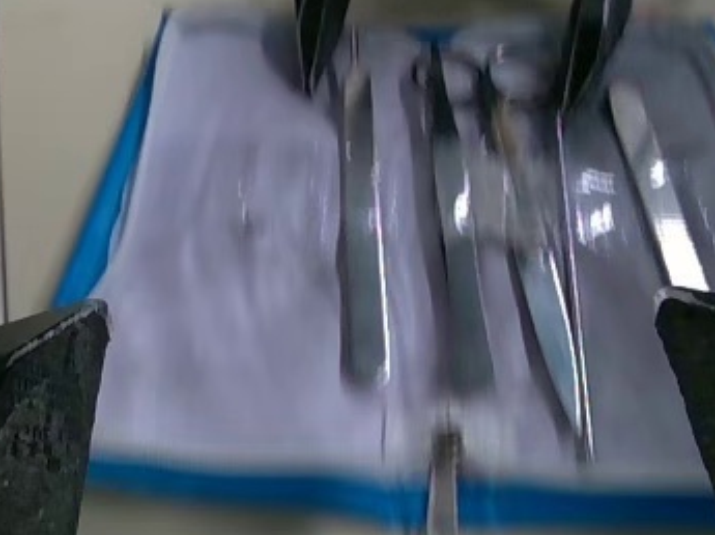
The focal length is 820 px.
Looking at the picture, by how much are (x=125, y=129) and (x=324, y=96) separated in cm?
6.1

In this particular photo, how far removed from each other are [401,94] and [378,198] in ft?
0.144

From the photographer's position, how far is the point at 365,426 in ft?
0.588

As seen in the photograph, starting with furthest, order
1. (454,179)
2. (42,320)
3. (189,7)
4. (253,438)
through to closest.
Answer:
(189,7)
(454,179)
(253,438)
(42,320)

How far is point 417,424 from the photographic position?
0.179 meters

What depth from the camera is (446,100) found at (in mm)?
245

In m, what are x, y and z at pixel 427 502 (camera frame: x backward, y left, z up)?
(-0.171, -0.014, -0.048)

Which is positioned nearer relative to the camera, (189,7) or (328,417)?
(328,417)

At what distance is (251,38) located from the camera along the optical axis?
0.265 m

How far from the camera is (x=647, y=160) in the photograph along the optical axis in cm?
22.6

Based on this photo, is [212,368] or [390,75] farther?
[390,75]

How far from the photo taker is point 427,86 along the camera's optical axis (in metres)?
0.249

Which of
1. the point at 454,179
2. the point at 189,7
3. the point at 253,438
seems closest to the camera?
the point at 253,438

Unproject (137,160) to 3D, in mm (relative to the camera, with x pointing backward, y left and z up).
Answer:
(-233, 63, 31)

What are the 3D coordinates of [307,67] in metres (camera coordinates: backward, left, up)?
(-0.243, 0.015, 0.060)

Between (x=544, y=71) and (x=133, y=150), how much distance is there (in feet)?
0.414

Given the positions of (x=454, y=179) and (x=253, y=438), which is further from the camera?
(x=454, y=179)

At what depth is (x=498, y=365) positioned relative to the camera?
0.615 ft

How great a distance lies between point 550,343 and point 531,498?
0.123 ft

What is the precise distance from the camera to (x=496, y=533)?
0.551ft

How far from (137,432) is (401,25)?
162mm

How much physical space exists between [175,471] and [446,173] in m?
0.107

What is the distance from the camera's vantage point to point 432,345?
190 millimetres
